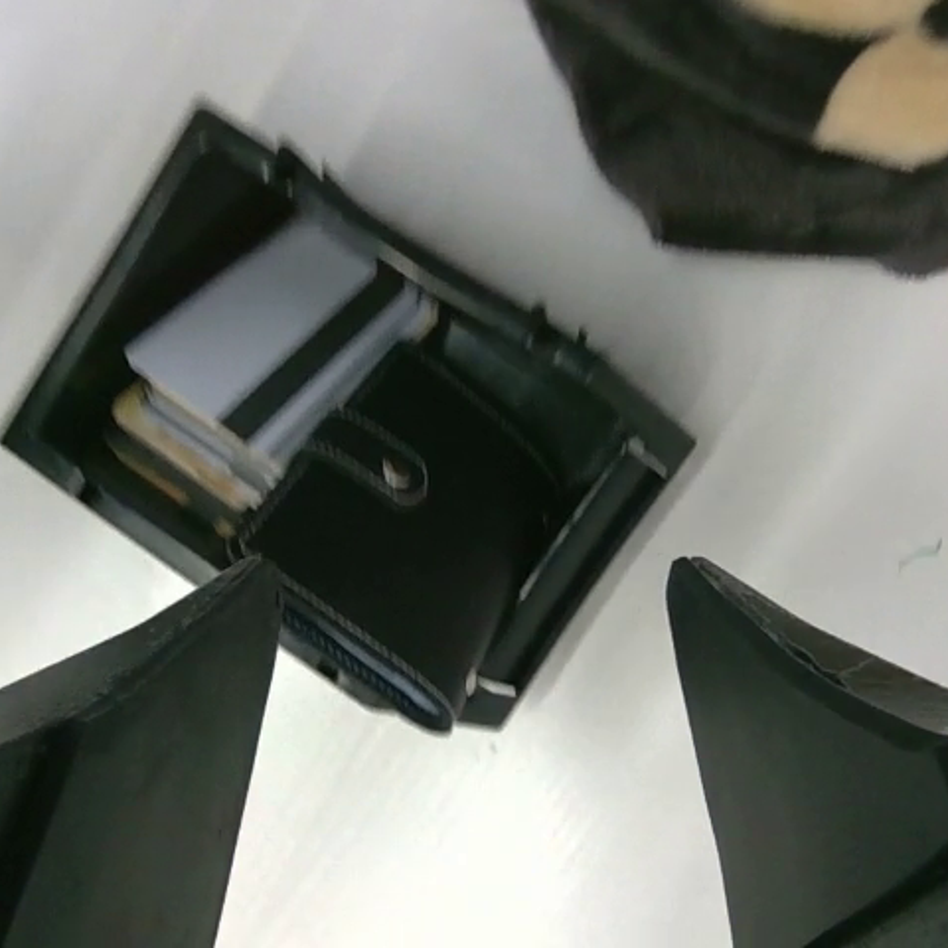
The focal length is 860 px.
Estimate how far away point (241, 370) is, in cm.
26.6
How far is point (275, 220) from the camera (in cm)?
29.2
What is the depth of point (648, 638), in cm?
31.4
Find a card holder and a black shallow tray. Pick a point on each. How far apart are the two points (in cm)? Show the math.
Card holder: pixel (405, 522), depth ≈ 25.4 cm
Black shallow tray: pixel (236, 186), depth ≈ 26.5 cm
Difference across the image ≈ 11.7 cm
Depth difference = 26.5 - 25.4 = 1.1 cm
Straight-line distance = sqrt(difference across the image^2 + depth difference^2) = sqrt(11.7^2 + 1.1^2) = 11.8 cm
